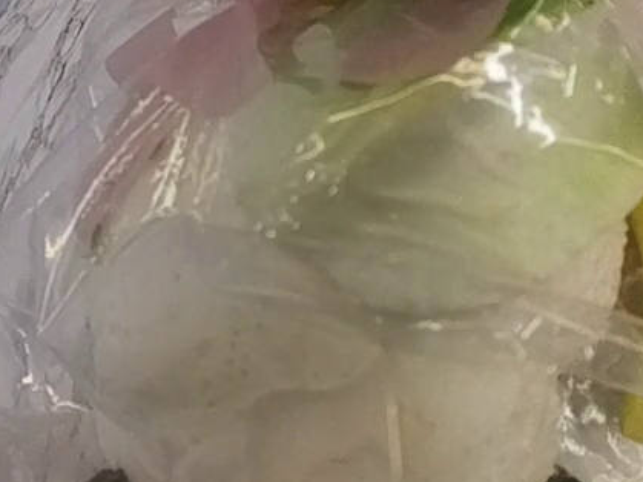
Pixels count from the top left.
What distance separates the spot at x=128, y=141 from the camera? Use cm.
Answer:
21.8cm
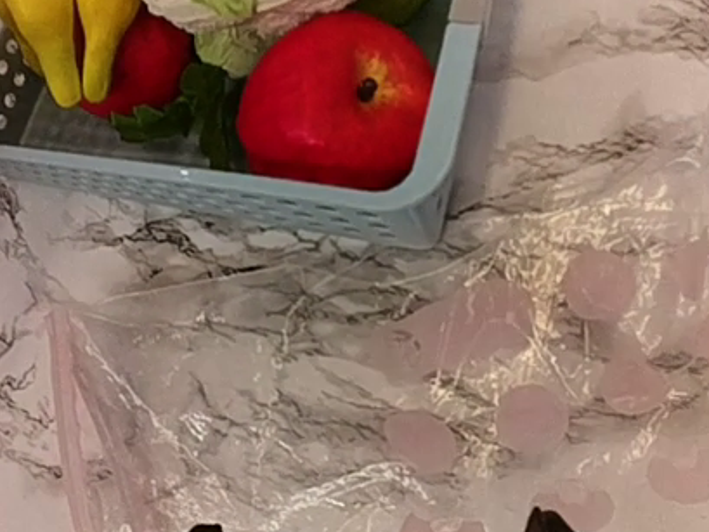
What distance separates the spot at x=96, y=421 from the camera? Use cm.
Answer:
27.2cm
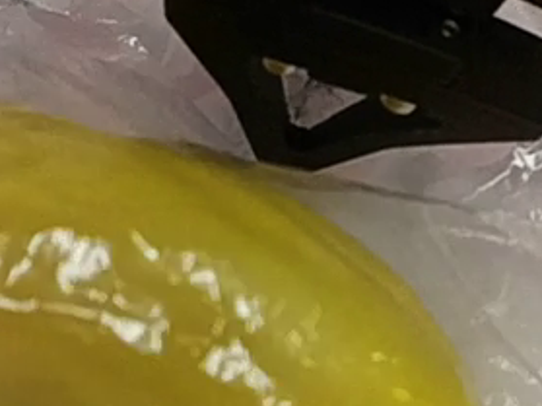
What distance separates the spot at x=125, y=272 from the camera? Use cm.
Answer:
12.9cm
